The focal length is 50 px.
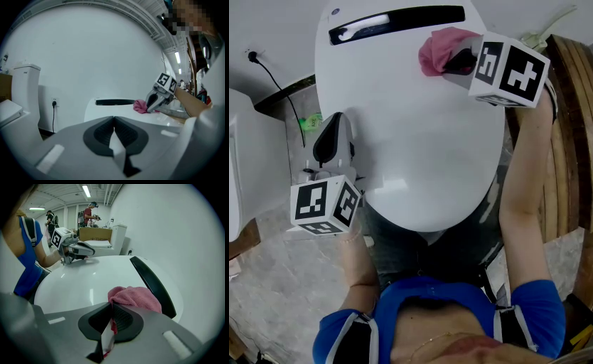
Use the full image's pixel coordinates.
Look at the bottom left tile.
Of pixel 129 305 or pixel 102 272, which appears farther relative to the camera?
pixel 102 272

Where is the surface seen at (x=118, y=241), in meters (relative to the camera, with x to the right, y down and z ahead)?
(0.078, -0.448, 0.643)

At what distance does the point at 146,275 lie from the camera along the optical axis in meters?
0.178

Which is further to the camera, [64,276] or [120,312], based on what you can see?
[64,276]

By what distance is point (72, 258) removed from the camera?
0.697 feet

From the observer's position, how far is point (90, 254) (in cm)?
19.8

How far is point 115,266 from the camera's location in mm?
227

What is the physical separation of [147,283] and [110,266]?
158 mm

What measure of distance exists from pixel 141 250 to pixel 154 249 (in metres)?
0.163

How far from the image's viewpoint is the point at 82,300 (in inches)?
4.78

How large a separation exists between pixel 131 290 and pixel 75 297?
14.7cm

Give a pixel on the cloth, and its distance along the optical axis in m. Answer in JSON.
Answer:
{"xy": [135, 297], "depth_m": 0.095}

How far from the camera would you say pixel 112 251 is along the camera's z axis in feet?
2.400

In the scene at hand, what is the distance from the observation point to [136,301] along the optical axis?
9.1cm

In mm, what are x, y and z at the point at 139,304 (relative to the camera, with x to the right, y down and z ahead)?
(51, 56, 86)

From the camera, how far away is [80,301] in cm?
11.8

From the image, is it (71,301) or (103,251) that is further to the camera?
(103,251)

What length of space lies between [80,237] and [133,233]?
943 millimetres
